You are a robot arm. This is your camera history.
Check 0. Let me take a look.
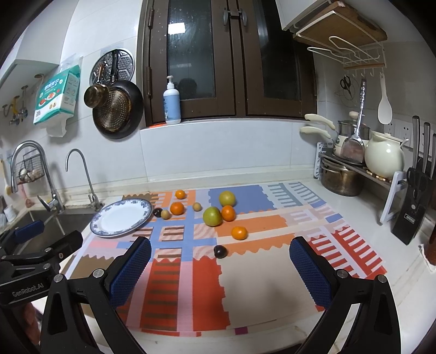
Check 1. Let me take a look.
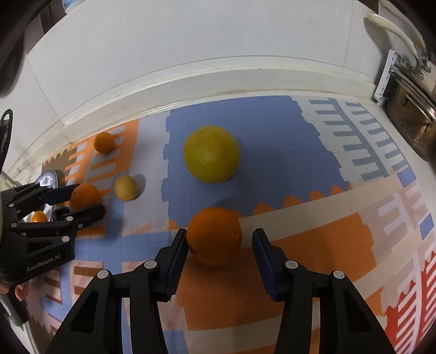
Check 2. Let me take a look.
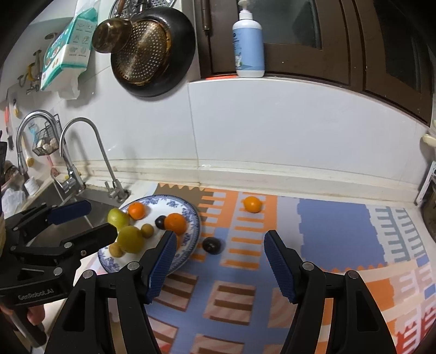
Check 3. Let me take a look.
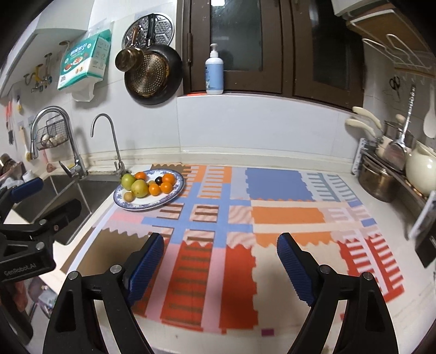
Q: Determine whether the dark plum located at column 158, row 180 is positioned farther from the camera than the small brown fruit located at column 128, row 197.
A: yes
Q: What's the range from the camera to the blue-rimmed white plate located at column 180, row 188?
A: about 445 mm
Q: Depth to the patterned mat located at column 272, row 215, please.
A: about 370 mm
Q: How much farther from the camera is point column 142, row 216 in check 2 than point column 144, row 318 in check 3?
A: 154 mm
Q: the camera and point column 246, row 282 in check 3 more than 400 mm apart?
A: no
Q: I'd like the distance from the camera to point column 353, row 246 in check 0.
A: about 284 mm
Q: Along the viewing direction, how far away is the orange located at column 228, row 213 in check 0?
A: about 419 mm
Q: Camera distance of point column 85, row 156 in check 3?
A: about 632 mm
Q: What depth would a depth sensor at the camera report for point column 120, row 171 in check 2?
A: about 478 mm
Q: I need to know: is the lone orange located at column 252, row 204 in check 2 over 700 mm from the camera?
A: no
